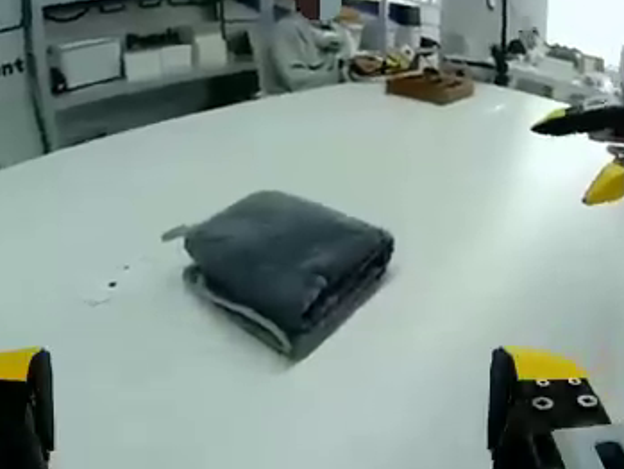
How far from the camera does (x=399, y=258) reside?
0.47 meters

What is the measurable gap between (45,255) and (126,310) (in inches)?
7.32

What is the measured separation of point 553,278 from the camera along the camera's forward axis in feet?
1.39

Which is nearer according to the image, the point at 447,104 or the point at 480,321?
the point at 480,321

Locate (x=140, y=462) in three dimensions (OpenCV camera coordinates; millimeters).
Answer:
(-121, 178, 229)

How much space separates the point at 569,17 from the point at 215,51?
17.104ft

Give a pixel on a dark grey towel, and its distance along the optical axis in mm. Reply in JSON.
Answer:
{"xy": [288, 265], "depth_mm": 356}

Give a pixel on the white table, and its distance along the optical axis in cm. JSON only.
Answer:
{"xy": [226, 457], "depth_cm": 24.5}

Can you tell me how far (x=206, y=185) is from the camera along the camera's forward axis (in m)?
0.63

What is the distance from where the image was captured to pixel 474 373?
1.033 ft

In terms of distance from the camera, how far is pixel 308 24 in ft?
5.15

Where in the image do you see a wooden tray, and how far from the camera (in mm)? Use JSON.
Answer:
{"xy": [430, 85], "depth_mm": 1235}

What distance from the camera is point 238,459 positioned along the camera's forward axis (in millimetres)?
244

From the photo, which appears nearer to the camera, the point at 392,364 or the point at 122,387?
the point at 122,387

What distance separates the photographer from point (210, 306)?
0.38 meters

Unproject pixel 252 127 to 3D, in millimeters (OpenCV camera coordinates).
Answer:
(-146, -266, 917)

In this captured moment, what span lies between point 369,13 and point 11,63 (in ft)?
11.72

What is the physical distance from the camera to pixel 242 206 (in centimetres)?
42.9

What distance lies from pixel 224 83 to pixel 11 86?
1683 millimetres

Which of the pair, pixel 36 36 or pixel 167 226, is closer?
pixel 167 226

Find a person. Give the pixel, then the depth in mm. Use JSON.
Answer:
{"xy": [306, 36], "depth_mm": 1562}
